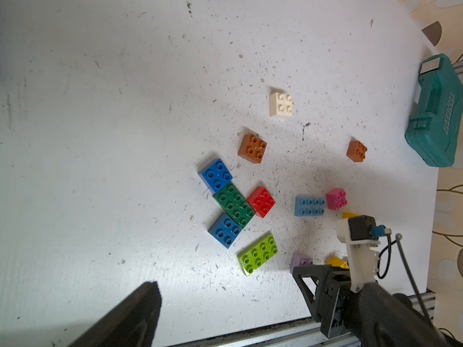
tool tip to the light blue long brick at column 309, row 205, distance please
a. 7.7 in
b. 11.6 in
b
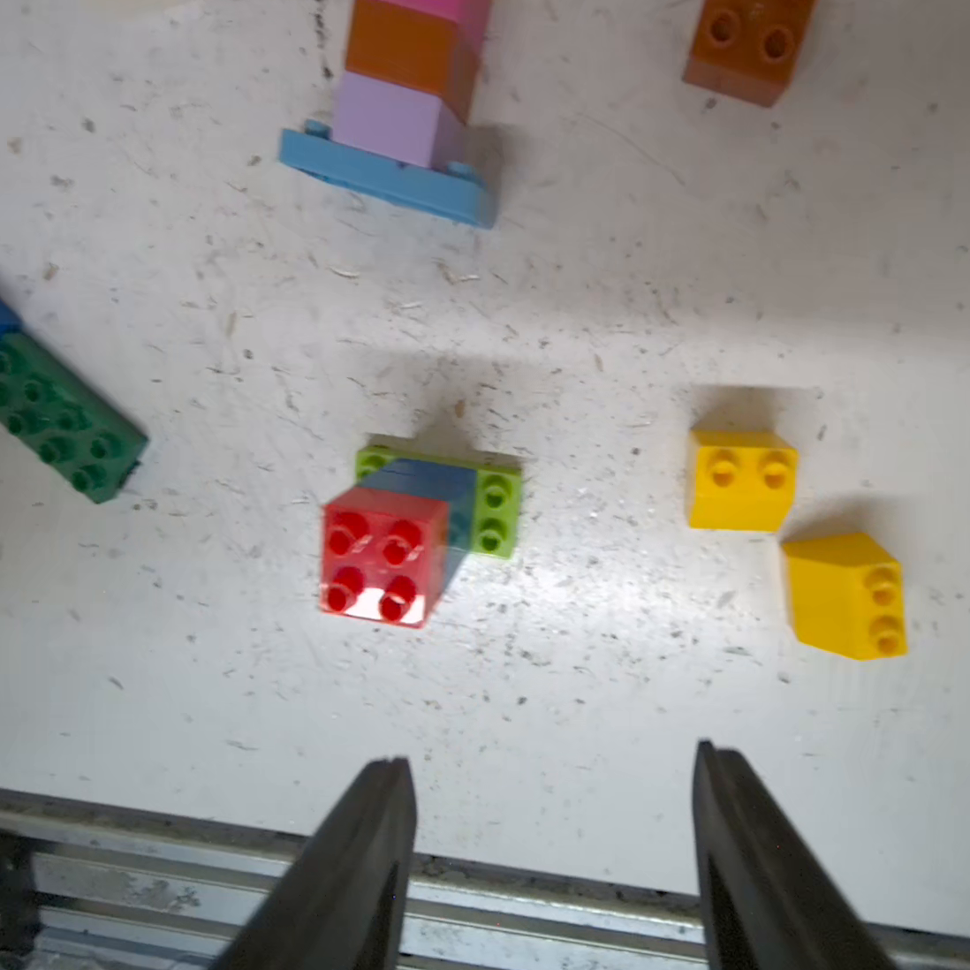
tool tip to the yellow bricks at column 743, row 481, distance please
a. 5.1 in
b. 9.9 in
a
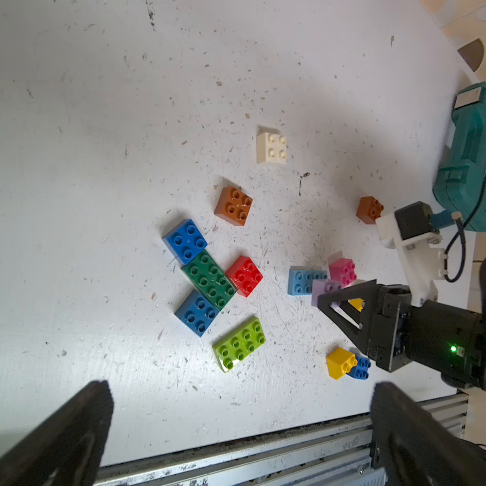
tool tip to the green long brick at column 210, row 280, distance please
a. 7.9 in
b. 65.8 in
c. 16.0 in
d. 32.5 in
a
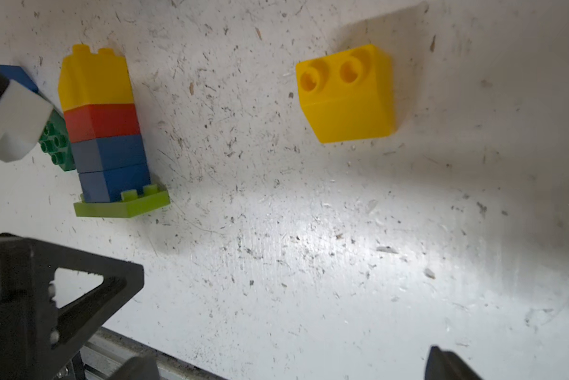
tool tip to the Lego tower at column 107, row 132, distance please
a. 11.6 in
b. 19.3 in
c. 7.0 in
c
